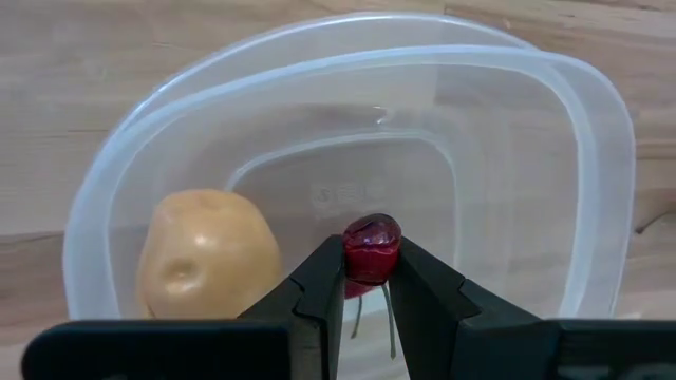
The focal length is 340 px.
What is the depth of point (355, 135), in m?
0.14
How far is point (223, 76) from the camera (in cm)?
11.7
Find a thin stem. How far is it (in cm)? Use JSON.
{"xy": [355, 330], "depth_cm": 16.4}
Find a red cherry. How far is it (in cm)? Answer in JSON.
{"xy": [372, 236], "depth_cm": 9.7}
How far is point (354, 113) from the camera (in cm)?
13.3
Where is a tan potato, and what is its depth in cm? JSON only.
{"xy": [209, 265], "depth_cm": 8.7}
